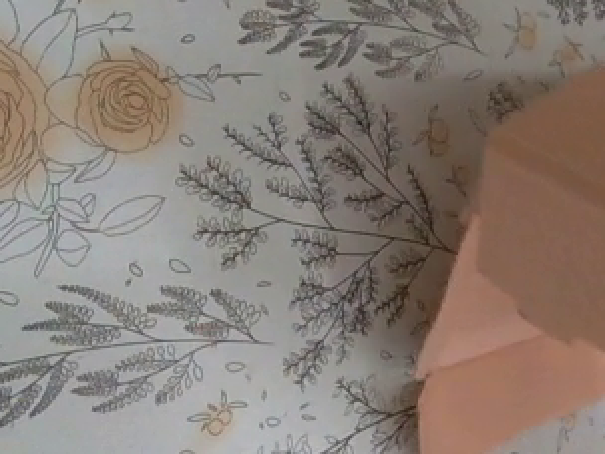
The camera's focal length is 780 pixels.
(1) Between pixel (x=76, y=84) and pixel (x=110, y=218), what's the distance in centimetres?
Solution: 3.7
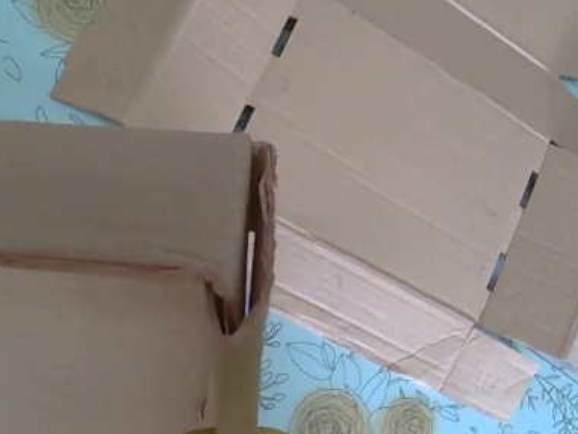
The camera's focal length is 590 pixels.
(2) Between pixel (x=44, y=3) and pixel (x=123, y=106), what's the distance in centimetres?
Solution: 6.3
